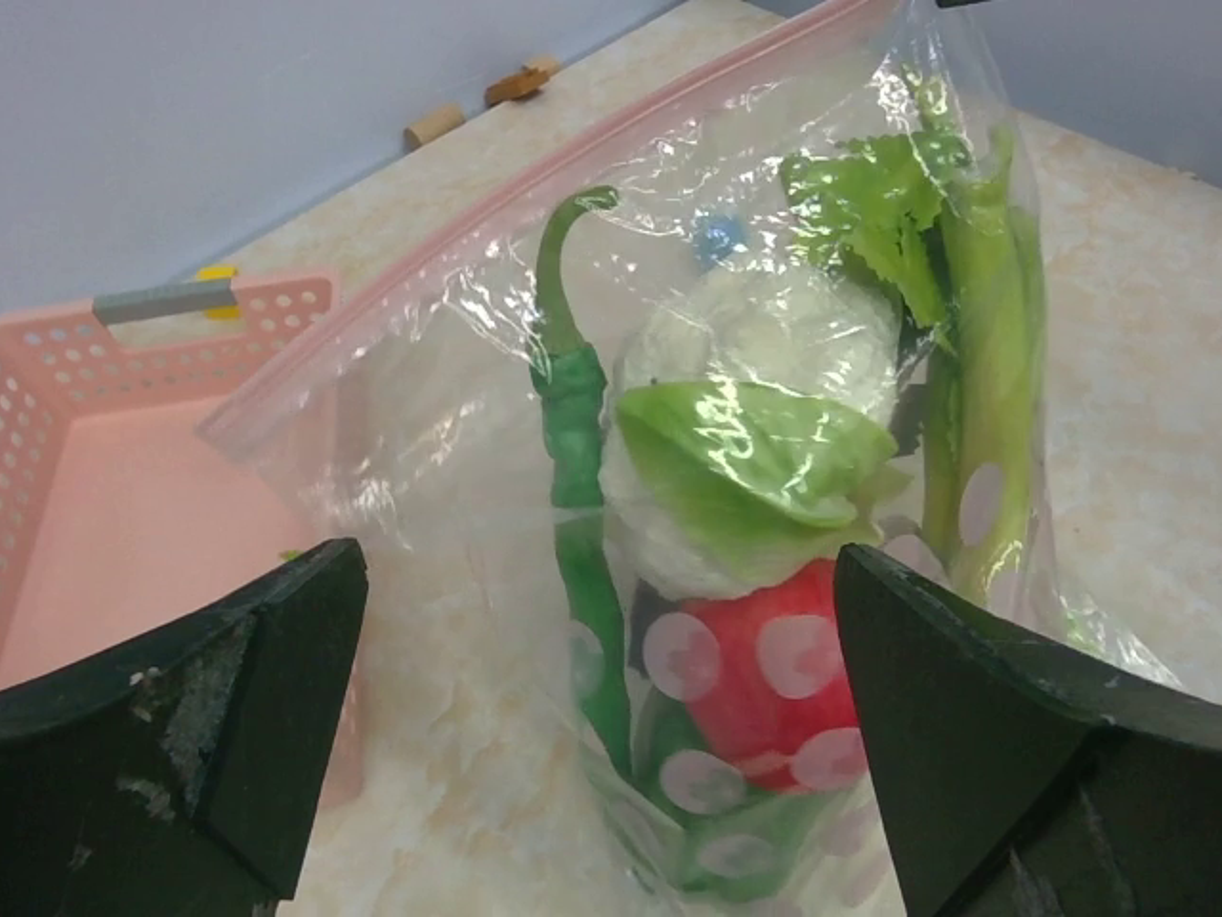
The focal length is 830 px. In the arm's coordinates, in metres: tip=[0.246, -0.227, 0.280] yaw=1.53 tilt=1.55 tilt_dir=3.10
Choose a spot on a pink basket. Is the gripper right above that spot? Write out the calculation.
Pink basket: at (81, 526)
Spot straight below the gripper: (637, 887)
Gap right in the picture ≈ -0.320 m
Gap up in the picture ≈ 0.193 m
Picture right, in the arm's axes = (cos(yaw), sin(yaw)) = (cos(1.53), sin(1.53)) = (0.041, 0.999)
Picture up, in the arm's axes = (-sin(yaw), cos(yaw)) = (-0.999, 0.041)
Move = gap right × picture right + gap up × picture up = -0.320 × (0.041, 0.999) + 0.193 × (-0.999, 0.041) = (-0.206, -0.312) m
Target = tip + move = (0.246, -0.227) + (-0.206, -0.312) = (0.040, -0.539) m
Distance to move = √((-0.206)² + (-0.312)²) = 0.374 m
Lined up (within 0.02 m)? 0.374 ≥ 0.02, so no
